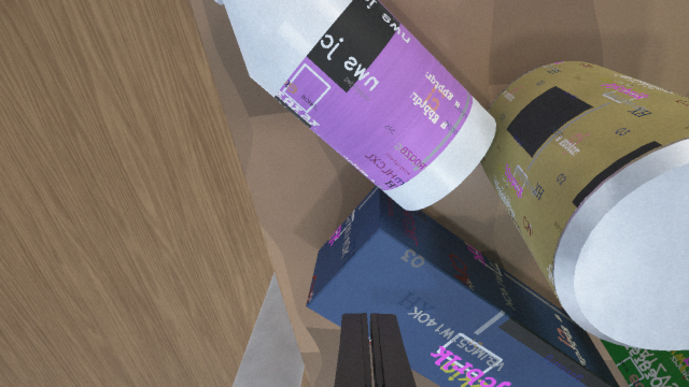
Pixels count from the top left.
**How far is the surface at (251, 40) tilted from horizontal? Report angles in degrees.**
42

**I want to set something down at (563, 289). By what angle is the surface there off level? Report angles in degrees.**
46

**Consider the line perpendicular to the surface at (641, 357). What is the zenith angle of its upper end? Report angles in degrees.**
90

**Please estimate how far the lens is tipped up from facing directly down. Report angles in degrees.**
27

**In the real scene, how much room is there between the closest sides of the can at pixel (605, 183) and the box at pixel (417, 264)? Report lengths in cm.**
3.8

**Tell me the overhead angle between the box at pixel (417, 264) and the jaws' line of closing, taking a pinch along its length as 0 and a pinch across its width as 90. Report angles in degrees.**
35

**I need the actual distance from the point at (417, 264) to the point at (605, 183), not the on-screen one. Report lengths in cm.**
9.7

